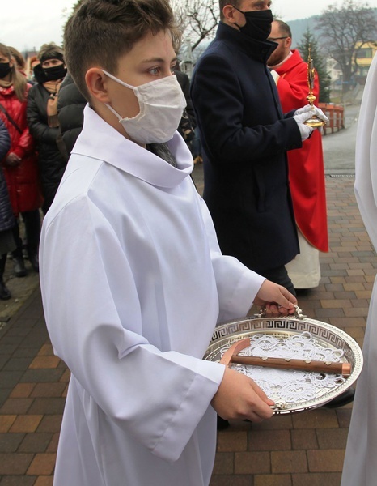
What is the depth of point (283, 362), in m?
1.453
